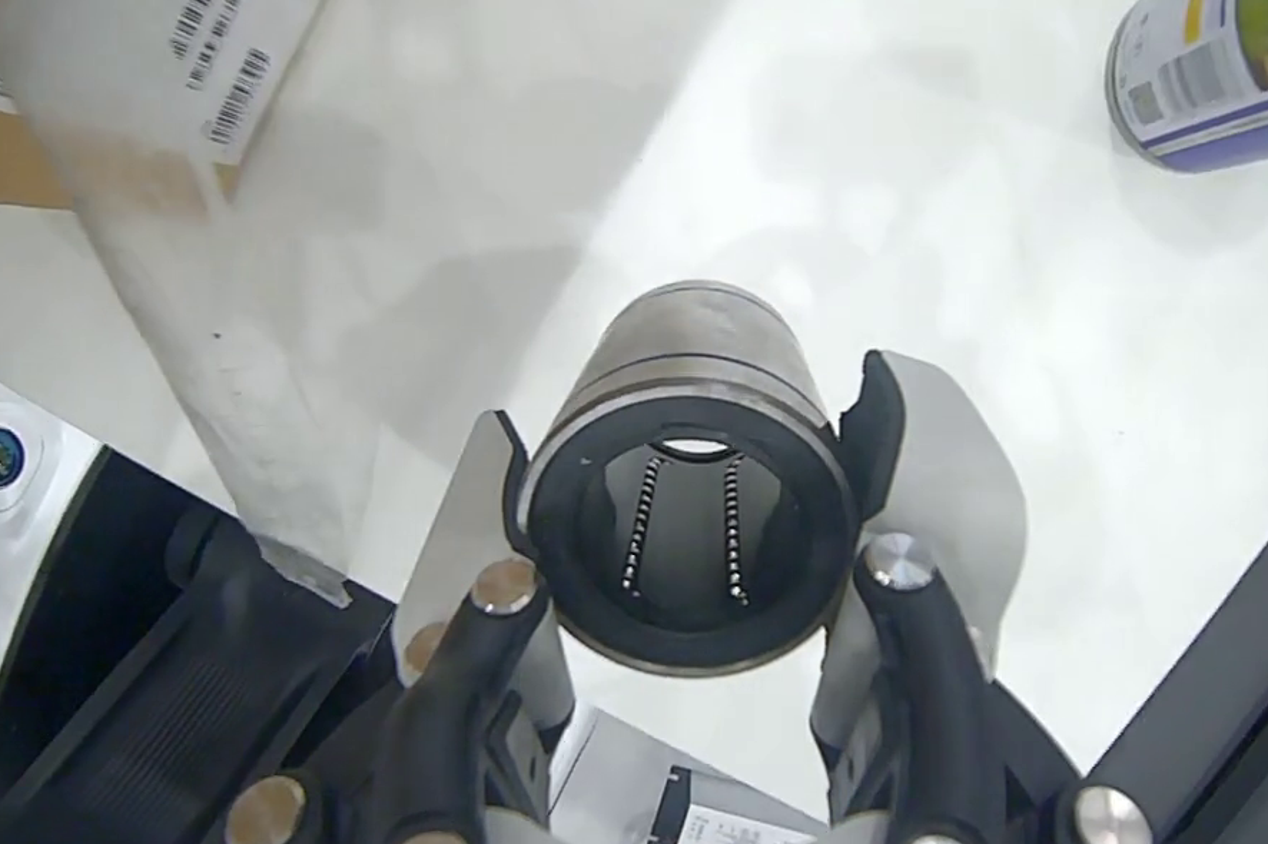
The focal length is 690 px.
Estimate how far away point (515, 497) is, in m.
0.104
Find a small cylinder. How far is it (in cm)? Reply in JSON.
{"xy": [687, 514], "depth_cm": 12.1}
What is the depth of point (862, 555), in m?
0.089
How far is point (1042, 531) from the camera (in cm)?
25.1
